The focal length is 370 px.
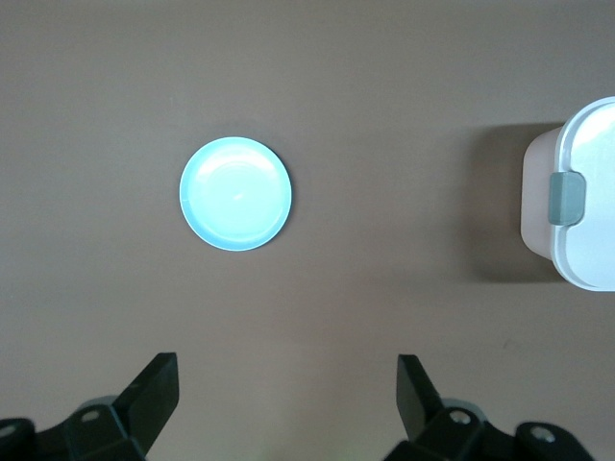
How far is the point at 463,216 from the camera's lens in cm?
61.1

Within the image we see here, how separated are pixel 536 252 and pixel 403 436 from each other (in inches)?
15.60

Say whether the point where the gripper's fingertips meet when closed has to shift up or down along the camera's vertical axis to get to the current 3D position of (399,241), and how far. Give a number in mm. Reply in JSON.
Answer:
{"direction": "up", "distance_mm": 51}

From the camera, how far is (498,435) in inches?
4.11

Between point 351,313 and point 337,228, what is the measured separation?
0.150m

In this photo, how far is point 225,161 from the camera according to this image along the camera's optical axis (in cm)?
61.4

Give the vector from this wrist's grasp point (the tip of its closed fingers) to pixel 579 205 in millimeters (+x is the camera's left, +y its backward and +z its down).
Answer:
(-336, -282, -98)

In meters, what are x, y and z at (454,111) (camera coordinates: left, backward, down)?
(-0.228, -0.590, -0.196)

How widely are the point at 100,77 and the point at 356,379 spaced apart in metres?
0.673

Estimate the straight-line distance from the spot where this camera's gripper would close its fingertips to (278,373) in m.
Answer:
0.535

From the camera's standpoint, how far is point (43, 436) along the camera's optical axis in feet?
0.340

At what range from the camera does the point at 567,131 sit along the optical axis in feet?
1.460

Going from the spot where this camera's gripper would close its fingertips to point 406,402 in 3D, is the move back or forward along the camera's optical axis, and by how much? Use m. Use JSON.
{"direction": "back", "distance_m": 0.029}

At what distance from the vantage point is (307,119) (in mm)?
603

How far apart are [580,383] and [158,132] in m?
0.840

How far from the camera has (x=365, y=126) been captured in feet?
1.969

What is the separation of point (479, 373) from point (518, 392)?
77 millimetres

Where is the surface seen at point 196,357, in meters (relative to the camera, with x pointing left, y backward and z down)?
(0.205, -0.667, 0.222)

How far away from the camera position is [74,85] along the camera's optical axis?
0.613m

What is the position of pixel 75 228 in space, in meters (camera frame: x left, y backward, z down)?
(0.411, -0.646, -0.011)

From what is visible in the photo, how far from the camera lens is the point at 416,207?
0.614 meters

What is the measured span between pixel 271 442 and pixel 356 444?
15.5 centimetres

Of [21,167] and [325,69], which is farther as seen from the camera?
[21,167]

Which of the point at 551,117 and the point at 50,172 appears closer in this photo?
the point at 551,117

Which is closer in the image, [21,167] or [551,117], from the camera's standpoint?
[551,117]
